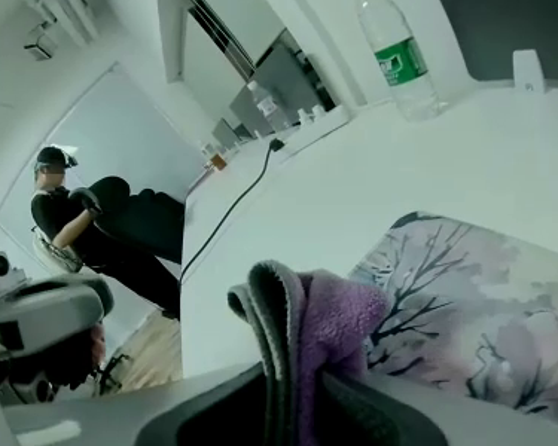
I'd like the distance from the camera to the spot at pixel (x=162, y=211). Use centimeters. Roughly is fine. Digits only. 106
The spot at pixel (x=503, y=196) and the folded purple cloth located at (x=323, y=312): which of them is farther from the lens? spot at pixel (x=503, y=196)
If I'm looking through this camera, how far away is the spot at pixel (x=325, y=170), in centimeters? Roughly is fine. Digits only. 38
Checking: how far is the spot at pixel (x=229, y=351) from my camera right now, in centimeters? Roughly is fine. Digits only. 20
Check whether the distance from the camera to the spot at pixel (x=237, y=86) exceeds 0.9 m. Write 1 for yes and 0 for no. 1
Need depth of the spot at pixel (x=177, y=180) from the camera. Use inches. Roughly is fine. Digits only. 101
